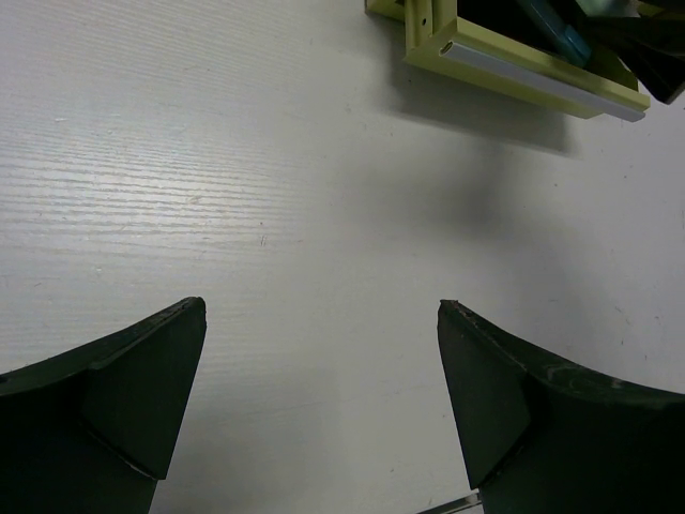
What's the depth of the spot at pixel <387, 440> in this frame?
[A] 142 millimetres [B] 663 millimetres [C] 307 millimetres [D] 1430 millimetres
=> C
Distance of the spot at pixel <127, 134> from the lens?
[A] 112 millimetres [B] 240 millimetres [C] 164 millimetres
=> B
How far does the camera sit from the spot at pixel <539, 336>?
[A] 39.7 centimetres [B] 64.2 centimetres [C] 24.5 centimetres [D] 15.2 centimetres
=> A
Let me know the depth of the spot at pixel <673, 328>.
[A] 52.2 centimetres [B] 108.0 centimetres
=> A
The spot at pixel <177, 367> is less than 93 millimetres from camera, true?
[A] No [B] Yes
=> A
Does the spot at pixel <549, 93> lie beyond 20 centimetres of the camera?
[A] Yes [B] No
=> A
